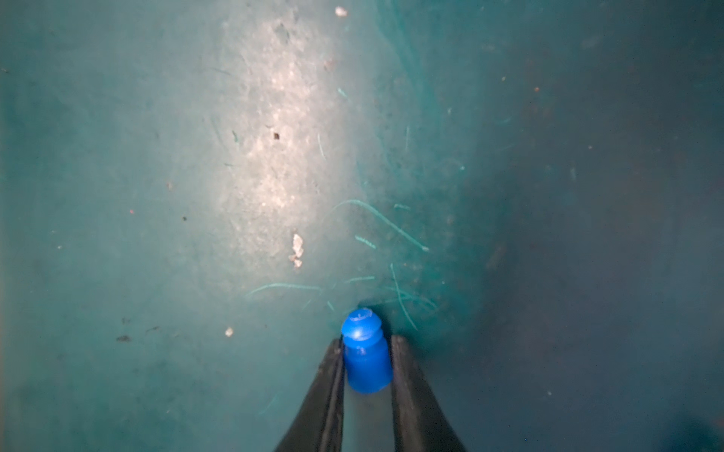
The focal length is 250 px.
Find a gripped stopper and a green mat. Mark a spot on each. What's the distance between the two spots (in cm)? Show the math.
Gripped stopper: pixel (366, 363), depth ≈ 8.5 cm
Green mat: pixel (195, 176), depth ≈ 9.5 cm
Gap across the image ≈ 8.7 cm
Depth gap = 9.5 - 8.5 = 1.0 cm
Distance = √(gap across the image² + depth gap²) = √(8.7² + 1.0²) = 8.8 cm
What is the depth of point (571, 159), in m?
0.09
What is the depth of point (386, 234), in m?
0.09
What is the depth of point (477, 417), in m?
0.10
